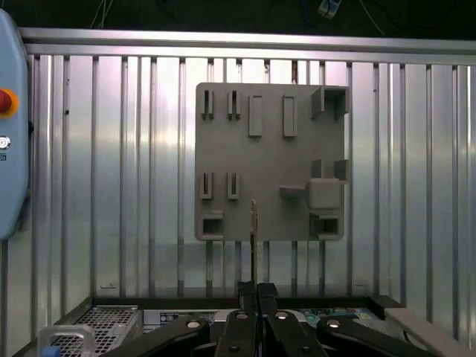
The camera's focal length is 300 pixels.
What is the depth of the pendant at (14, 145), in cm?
38.7
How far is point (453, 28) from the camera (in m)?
1.29
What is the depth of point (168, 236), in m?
0.41
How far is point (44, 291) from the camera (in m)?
0.40
